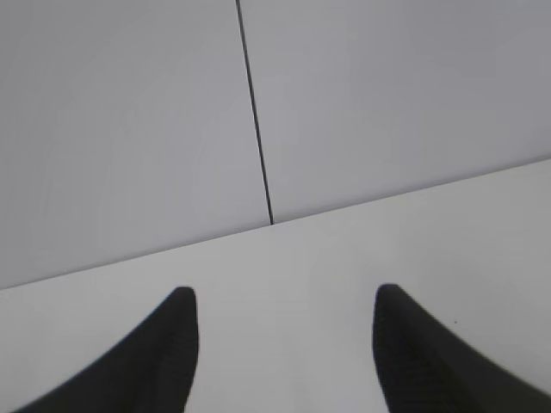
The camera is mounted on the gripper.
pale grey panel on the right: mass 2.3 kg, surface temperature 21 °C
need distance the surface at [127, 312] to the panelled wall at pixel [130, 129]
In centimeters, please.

17.1cm

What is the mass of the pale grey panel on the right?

The pale grey panel on the right has a mass of 2.3 kg.

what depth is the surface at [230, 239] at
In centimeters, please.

46.6cm

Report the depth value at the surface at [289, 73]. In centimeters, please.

40.0cm

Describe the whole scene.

A plain, whitish surface fills the lower part of the view, meeting pale grey panels along a slanted edge. A thin dark seam separates the two panels. Two blurry dark gripper fingers poke in from the bottom, with nothing held between them.

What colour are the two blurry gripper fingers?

Dark grey or black

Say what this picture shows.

Two dark, out-of-focus gripper fingers reach over a bare white surface with pale grey panels behind it.

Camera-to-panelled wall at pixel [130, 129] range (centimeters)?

39.5cm

